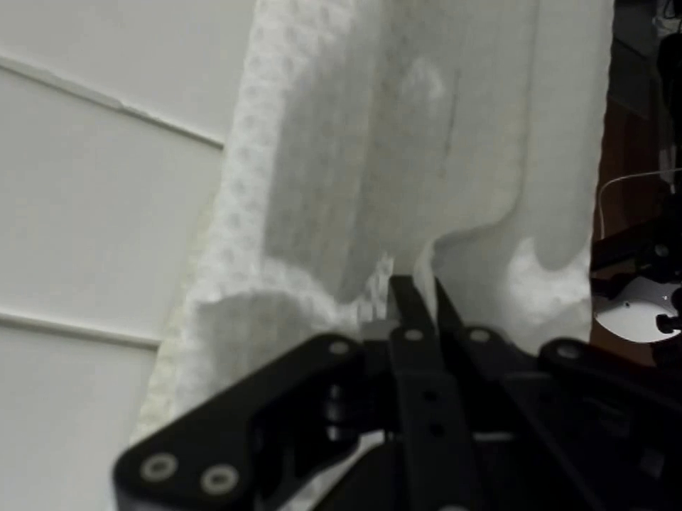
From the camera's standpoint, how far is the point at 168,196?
17.0 centimetres

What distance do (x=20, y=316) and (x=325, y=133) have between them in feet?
0.358

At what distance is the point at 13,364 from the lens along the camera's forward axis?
149 millimetres

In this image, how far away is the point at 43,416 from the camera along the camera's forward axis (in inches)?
6.04

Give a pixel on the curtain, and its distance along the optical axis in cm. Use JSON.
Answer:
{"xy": [450, 128], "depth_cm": 20.5}

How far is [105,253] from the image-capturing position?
0.161 metres

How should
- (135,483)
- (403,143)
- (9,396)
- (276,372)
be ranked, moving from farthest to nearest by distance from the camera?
1. (403,143)
2. (9,396)
3. (276,372)
4. (135,483)

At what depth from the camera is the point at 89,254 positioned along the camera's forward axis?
15.9 centimetres

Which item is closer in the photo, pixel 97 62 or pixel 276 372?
pixel 276 372

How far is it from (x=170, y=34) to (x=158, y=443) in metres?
0.137

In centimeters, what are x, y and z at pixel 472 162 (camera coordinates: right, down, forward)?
(5.0, -3.6, 20.3)

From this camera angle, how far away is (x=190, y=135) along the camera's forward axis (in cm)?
17.3

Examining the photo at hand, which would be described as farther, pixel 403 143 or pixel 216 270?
pixel 403 143

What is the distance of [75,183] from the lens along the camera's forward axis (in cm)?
15.6

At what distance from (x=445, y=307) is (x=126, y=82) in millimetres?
120

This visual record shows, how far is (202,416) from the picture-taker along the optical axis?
0.094 m

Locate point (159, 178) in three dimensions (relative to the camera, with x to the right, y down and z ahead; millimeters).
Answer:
(-59, -25, 169)

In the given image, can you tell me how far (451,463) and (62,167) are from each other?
0.139m
